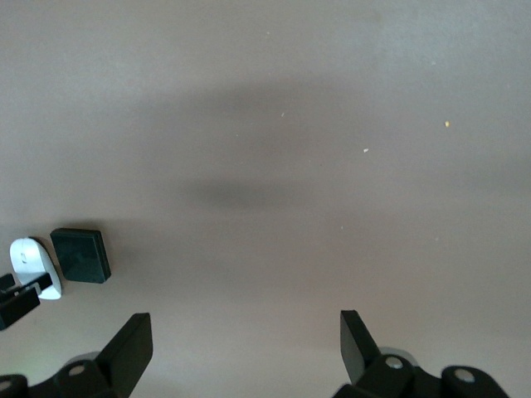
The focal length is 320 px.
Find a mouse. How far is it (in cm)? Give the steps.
Pixel: (33, 265)
Edges: (17, 277), (52, 262)
Size in pixels = sqrt((52 - 17)^2 + (277 - 262)^2) = 38 px
Actual size ≈ 6.2 cm
Distance from the camera = focal length * actual size / size in pixels = 320 * 6.2 / 38 = 52.2 cm
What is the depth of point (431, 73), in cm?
31.2
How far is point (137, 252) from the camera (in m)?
0.474
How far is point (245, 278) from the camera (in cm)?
45.4
